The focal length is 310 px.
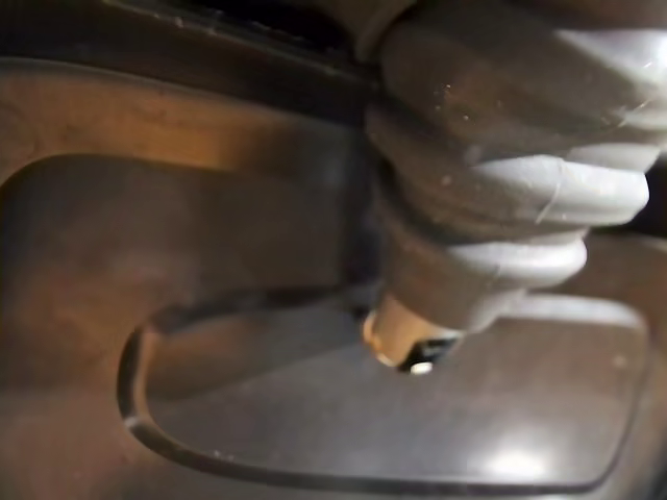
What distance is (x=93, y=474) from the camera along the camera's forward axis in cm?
12.2

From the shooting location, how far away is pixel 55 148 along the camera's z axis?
0.096m

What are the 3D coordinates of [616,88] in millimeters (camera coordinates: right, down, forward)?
(55, -35, 63)

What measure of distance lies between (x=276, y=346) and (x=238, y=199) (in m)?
0.070

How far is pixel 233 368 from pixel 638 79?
0.145 m

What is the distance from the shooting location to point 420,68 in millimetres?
75

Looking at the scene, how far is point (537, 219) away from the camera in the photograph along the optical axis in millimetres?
65

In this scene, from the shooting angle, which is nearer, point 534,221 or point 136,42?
point 534,221

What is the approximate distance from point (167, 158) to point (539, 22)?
0.098 m

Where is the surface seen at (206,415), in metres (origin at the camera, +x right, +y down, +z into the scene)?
(-0.052, 0.059, 0.122)

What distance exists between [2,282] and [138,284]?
0.034 m

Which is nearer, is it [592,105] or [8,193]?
[592,105]

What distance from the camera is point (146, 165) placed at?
0.094 metres

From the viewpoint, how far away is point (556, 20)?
0.062 meters

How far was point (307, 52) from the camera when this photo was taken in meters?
0.098

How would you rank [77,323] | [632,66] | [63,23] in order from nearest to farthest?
[632,66], [63,23], [77,323]

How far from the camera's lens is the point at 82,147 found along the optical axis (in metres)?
0.093

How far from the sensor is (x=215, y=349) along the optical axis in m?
0.121

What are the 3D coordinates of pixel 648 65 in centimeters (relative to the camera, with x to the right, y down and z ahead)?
(6.0, -3.8, 6.0)

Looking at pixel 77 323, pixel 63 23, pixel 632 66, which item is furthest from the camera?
pixel 77 323

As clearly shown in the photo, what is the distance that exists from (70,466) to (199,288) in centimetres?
9.4

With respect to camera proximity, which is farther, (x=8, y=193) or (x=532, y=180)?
(x=8, y=193)

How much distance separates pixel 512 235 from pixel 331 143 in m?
0.062
